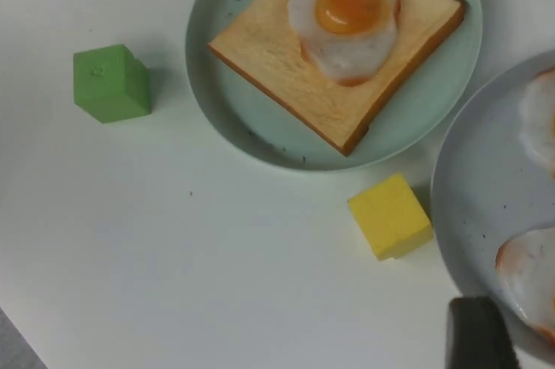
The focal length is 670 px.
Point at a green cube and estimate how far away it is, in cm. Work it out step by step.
Pixel: (110, 75)
Edge pixels: (103, 48), (117, 121)
Apparent size = √((117 − 103)² + (121 − 48)²) = 74 px
Physical size ≈ 4.8 cm
Distance from the camera = focal length × physical size / apparent size = 670 × 4.8 / 74 = 43.5 cm
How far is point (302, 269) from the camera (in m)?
0.40
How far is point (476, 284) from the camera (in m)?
0.38
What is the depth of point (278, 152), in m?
0.42
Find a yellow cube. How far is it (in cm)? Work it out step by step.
Pixel: (388, 213)
Edge pixels: (374, 186), (409, 251)
Apparent size = √((409 − 374)² + (251 − 186)²) = 74 px
Physical size ≈ 4.2 cm
Distance from the camera = focal length × physical size / apparent size = 670 × 4.2 / 74 = 38.0 cm
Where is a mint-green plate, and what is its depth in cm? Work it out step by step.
Pixel: (252, 122)
Edge pixels: (185, 41), (481, 35)
Apparent size = √((481 − 185)² + (41 − 35)²) = 296 px
Physical size ≈ 18.9 cm
Distance from the camera = focal length × physical size / apparent size = 670 × 18.9 / 296 = 42.8 cm
